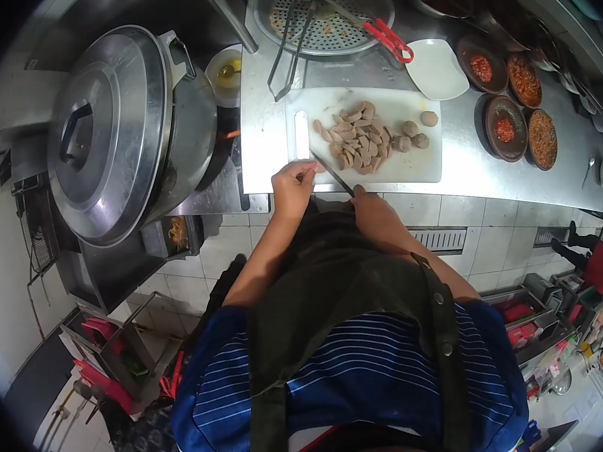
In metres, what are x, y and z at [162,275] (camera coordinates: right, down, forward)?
(-1.272, 0.444, 1.795)

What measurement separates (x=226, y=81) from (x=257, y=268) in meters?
0.622

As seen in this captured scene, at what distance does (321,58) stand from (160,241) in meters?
0.990

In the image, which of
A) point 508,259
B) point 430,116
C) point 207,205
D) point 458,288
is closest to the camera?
point 458,288

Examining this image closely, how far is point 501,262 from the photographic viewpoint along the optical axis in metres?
1.440

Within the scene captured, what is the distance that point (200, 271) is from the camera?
170.0 cm

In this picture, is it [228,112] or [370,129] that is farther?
[228,112]

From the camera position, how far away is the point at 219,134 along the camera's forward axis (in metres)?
0.685

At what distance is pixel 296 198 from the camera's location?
39.3cm

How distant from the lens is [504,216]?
4.200 feet

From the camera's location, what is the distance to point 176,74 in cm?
28.7

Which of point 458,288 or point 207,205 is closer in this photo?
point 458,288

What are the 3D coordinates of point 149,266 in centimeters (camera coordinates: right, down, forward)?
(-82.3, 21.3, 103.9)

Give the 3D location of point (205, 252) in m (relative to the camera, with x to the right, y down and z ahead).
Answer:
(-0.703, 0.193, 1.581)

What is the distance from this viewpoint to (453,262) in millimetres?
1418

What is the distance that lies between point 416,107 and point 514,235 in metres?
1.871

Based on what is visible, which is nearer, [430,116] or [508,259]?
[430,116]

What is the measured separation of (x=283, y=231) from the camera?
1.291ft

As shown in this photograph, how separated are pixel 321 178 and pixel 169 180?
0.303 metres

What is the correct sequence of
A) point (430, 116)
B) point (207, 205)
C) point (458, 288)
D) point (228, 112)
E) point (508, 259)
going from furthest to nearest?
1. point (508, 259)
2. point (207, 205)
3. point (228, 112)
4. point (430, 116)
5. point (458, 288)

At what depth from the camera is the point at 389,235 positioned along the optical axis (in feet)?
1.085

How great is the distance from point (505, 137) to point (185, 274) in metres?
2.103

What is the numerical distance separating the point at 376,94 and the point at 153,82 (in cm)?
41.6
